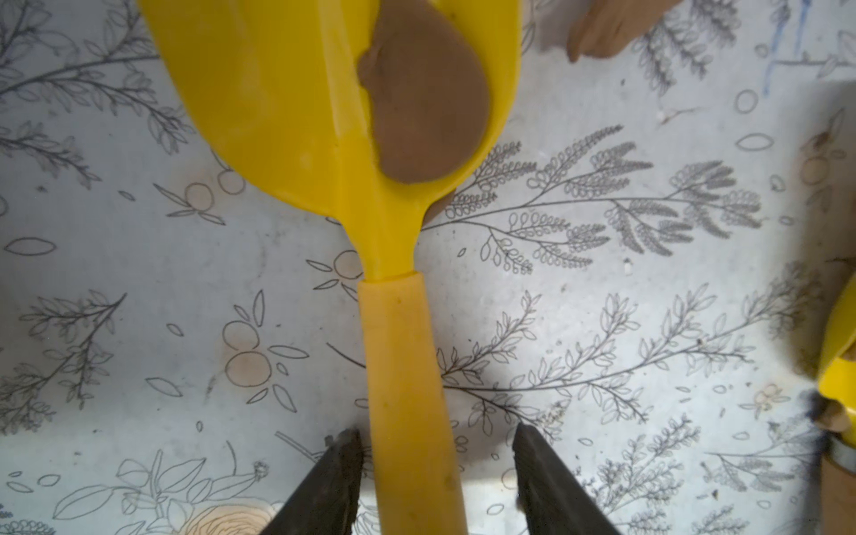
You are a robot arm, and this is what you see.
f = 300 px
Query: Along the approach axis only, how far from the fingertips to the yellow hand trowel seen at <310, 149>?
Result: Around 0.009m to go.
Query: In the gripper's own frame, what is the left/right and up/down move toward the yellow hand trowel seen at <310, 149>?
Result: It's 0.028m to the left and 0.080m up.
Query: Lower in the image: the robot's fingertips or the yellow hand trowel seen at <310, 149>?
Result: In the image, the robot's fingertips appear lower than the yellow hand trowel seen at <310, 149>.
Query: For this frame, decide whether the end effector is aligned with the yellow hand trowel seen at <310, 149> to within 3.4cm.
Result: no
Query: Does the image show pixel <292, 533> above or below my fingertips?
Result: In the image, pixel <292, 533> is below the fingertips.
